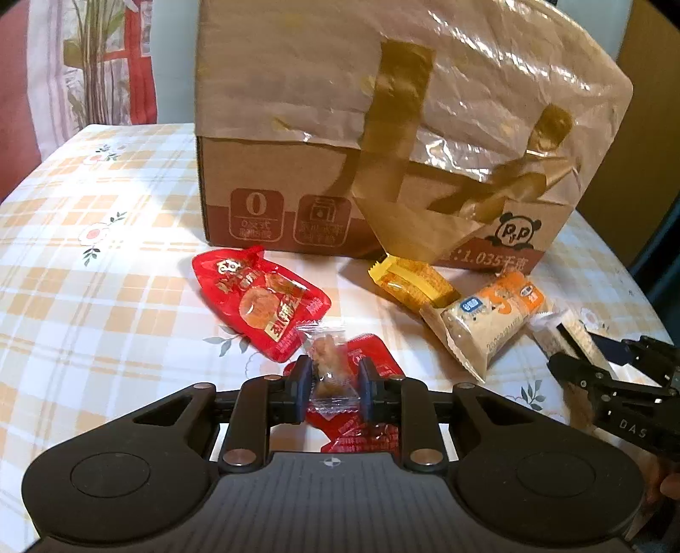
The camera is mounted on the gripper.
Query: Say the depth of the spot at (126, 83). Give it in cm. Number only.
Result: 44.9
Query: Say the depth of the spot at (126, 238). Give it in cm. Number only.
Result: 21.2
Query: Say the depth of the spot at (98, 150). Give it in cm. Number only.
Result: 30.4
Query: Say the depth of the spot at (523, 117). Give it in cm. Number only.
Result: 14.9
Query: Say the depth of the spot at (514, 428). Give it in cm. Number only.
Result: 6.4
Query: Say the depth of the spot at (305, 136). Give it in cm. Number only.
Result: 16.2
